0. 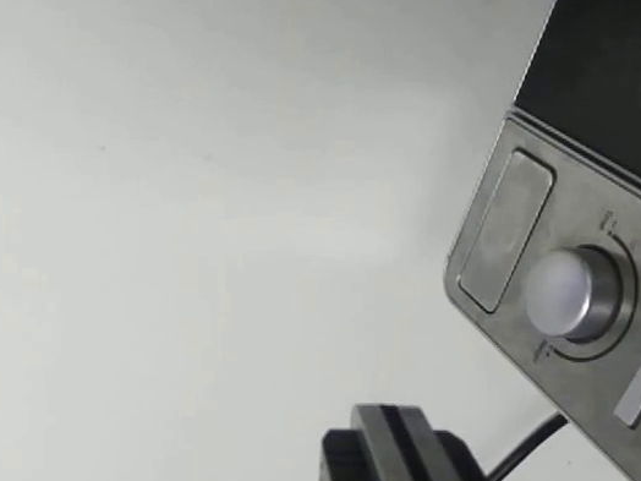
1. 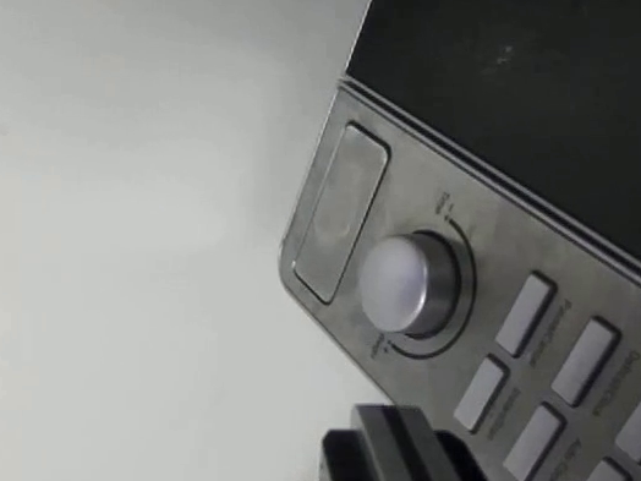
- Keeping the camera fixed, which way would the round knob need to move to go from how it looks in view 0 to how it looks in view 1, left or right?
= left
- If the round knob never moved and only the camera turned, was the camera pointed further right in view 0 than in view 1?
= no
